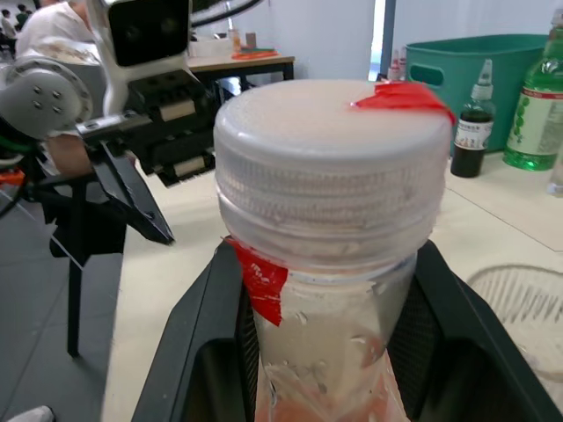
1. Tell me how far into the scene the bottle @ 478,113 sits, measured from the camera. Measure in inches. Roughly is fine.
About 17 inches
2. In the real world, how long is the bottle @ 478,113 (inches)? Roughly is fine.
About 6 inches
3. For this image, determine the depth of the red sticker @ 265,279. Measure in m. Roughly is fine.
About 0.06 meters
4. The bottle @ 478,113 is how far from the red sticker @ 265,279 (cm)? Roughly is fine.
About 46 centimeters
